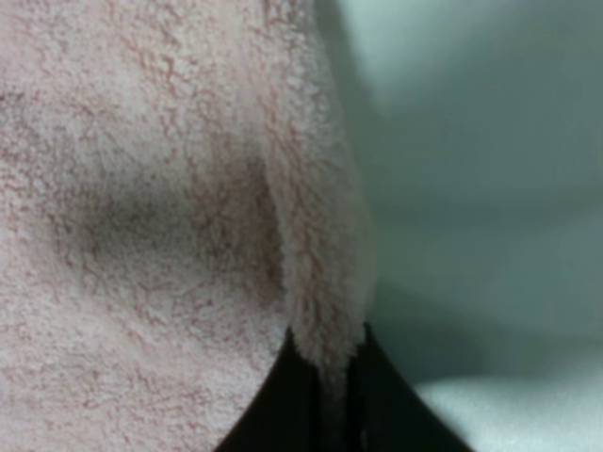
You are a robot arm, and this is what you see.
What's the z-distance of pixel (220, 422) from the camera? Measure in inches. 5.0in
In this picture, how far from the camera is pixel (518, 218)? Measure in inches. 4.4in
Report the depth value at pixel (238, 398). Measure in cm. 12.3cm
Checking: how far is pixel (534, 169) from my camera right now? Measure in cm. 10.9cm
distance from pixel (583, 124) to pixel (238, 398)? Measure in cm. 8.7cm
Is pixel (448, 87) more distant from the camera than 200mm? no
